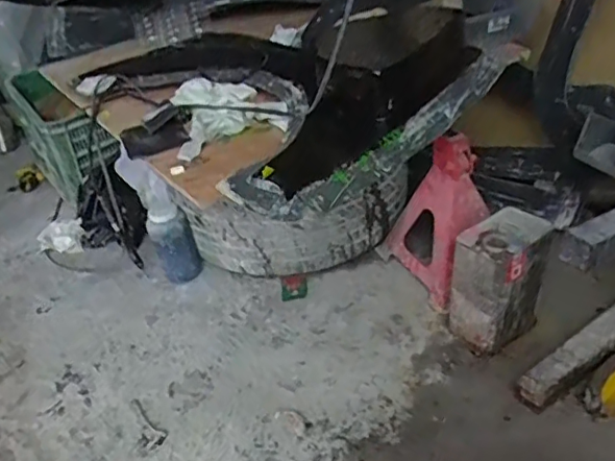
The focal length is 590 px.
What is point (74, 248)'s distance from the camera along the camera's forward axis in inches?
62.86

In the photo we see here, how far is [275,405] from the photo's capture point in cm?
109.6

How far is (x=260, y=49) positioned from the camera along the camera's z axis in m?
1.401

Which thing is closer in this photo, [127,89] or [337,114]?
[337,114]

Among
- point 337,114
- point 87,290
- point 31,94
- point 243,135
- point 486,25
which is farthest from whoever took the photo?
point 31,94

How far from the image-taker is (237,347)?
1.243m

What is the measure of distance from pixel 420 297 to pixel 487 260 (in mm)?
282

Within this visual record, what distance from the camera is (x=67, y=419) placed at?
44.59 inches

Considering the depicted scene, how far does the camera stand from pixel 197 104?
1187 millimetres

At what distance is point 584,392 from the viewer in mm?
993

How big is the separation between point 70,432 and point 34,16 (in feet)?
5.171

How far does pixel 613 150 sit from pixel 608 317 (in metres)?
0.297

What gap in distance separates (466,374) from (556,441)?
0.629 ft

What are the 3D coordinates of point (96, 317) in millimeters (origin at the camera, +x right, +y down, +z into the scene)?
(-493, 203, 1385)

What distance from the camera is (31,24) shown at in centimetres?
210.5

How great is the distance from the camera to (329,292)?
1348mm

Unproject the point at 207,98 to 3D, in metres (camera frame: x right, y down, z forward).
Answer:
(-0.209, -0.277, 1.245)

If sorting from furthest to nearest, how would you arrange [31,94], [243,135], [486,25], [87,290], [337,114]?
[31,94] → [87,290] → [486,25] → [243,135] → [337,114]

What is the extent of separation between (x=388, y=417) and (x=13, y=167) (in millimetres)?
1815

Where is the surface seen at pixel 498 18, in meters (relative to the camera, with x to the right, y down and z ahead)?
(0.401, -0.445, 1.243)

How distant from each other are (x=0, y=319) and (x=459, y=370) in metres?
1.068

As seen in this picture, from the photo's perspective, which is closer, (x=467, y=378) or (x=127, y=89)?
(x=467, y=378)

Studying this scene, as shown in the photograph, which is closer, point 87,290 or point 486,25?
point 486,25
